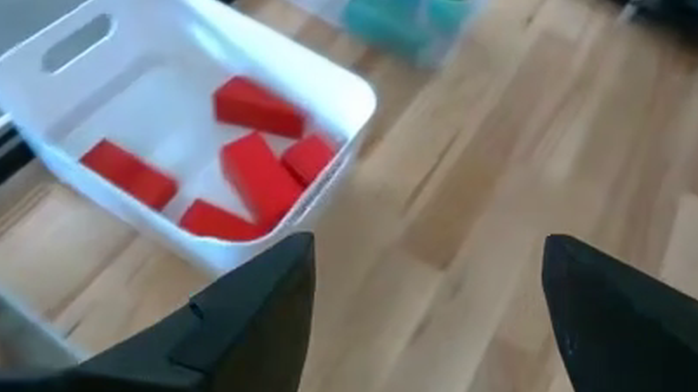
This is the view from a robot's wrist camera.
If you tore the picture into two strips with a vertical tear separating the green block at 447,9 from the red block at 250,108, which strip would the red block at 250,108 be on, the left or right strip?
left
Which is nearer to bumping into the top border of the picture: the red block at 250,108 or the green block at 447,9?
the green block
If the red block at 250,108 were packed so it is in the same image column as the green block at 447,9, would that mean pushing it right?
yes
